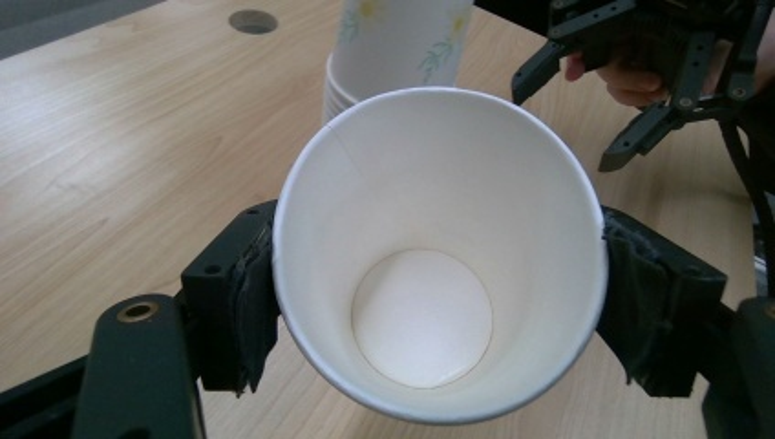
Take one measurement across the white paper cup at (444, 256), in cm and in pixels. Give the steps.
Physical size ≈ 7.0 cm
Endpoints: (275, 256), (605, 256)
Apparent size = 605 - 275 = 330 px
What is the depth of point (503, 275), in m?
0.124
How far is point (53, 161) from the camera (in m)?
0.266
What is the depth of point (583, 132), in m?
0.395
